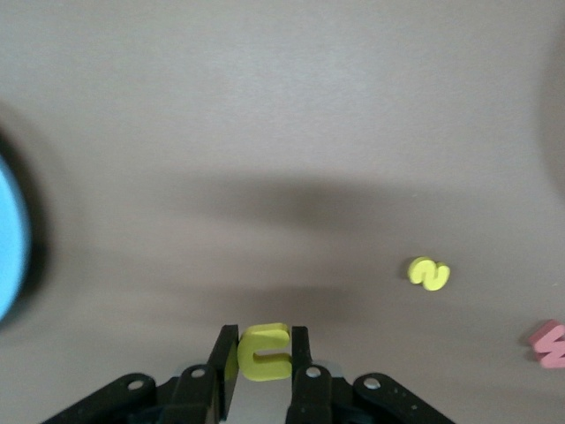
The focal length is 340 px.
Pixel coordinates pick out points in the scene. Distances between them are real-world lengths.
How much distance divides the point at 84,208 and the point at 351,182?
0.188m

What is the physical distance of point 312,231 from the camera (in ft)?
0.778

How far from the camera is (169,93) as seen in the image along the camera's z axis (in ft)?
0.724

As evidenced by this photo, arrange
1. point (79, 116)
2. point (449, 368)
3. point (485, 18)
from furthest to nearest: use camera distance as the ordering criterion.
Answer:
point (449, 368)
point (79, 116)
point (485, 18)

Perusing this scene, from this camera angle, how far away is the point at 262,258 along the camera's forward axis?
0.797 feet

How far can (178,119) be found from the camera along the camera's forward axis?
224mm

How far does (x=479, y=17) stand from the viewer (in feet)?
0.666

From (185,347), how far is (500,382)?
24.1cm

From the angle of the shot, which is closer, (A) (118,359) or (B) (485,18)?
(B) (485,18)

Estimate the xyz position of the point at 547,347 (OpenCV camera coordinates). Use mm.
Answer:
(187, 94, 241)

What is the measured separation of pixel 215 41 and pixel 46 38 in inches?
4.30

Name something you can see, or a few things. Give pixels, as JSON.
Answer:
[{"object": "yellow arch letter", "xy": [263, 351]}]

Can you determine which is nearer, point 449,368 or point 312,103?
point 312,103

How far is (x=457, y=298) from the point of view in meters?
0.243

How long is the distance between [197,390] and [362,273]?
15.9 centimetres

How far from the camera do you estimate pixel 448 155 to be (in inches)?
8.74

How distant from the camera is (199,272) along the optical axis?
0.811 feet

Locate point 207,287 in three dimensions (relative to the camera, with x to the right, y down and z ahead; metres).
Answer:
(-0.056, 0.052, 0.250)
